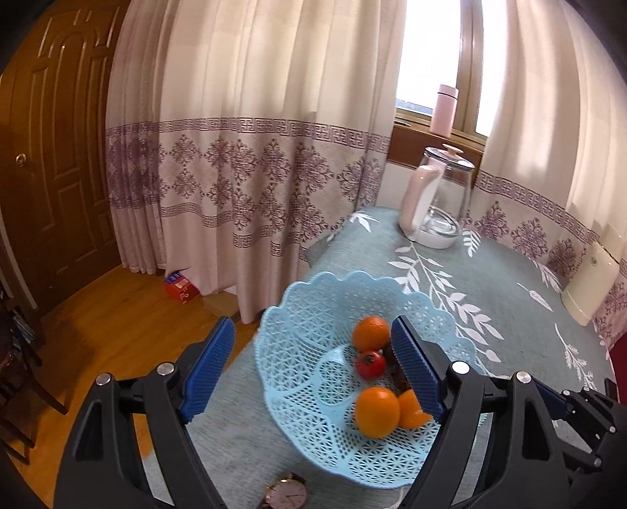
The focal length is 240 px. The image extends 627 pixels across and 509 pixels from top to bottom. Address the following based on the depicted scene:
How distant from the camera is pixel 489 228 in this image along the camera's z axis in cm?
56.3

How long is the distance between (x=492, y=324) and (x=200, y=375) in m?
0.389

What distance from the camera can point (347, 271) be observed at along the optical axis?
342mm

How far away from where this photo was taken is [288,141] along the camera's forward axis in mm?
640

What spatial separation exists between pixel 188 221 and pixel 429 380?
1.167 metres

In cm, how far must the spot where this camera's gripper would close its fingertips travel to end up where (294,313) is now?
9.1

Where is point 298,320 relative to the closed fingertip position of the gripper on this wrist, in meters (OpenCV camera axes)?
(-0.012, 0.025, 0.092)

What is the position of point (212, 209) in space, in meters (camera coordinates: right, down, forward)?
(-0.403, -0.193, 0.920)

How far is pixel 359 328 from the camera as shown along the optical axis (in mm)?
229

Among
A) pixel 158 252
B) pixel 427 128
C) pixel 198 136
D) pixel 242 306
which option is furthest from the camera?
pixel 158 252

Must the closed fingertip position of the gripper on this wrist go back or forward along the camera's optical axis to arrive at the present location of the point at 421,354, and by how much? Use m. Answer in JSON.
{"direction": "back", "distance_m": 0.047}

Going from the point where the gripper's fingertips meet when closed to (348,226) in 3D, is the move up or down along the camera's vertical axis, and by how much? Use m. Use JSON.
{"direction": "up", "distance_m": 0.097}

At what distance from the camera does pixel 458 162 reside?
0.369 meters

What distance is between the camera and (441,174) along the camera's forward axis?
38.4 centimetres

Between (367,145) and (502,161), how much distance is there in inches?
15.09

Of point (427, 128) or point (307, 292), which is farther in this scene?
point (427, 128)

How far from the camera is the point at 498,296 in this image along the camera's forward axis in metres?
0.339

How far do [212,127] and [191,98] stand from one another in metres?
0.214

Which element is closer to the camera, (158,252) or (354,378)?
(354,378)

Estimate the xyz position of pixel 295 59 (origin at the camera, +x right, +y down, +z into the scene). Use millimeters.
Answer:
(-45, -550, 506)

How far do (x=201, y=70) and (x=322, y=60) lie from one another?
52.9 centimetres

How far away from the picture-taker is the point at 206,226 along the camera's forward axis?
0.967 m

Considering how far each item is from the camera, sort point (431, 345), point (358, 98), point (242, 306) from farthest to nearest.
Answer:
point (242, 306) → point (358, 98) → point (431, 345)

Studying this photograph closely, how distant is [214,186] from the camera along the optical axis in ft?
2.865

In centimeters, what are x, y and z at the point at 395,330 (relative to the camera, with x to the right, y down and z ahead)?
(4.1, 3.6, 10.9)

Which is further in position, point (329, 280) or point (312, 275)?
point (312, 275)

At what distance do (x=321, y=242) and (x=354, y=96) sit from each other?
0.446 m
